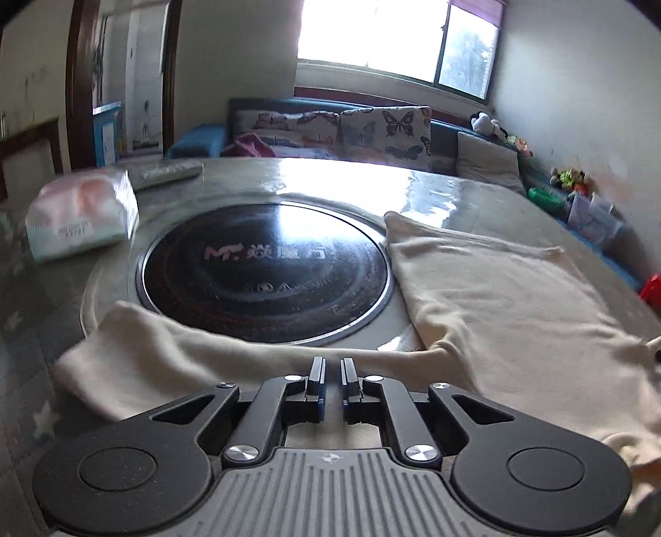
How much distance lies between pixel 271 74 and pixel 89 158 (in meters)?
1.465

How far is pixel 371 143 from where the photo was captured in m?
1.677

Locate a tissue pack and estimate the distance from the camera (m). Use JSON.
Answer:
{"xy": [82, 215], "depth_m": 0.222}

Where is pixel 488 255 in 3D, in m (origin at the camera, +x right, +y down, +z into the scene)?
(0.186, -0.041, 0.327)

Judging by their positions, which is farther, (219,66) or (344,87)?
(344,87)

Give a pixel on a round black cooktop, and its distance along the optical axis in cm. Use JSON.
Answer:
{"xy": [265, 269], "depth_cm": 27.4}

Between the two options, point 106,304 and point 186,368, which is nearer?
point 186,368

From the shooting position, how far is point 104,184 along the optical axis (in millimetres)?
240

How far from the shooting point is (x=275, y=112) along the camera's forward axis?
1.607 metres

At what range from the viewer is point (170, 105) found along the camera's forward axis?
150.3 centimetres

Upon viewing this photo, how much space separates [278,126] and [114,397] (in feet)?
5.767

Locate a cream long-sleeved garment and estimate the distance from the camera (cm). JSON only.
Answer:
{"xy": [512, 297], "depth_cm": 26.3}

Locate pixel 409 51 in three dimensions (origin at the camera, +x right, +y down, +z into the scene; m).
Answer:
(0.715, -2.197, 2.118)

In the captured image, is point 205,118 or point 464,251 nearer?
point 464,251

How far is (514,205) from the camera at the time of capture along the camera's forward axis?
0.555m

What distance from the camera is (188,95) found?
4.925 feet

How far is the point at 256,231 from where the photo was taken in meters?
0.329

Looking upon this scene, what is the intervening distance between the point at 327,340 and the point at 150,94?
4.301 metres

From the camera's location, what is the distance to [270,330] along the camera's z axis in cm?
21.3

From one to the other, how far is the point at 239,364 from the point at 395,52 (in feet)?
9.852
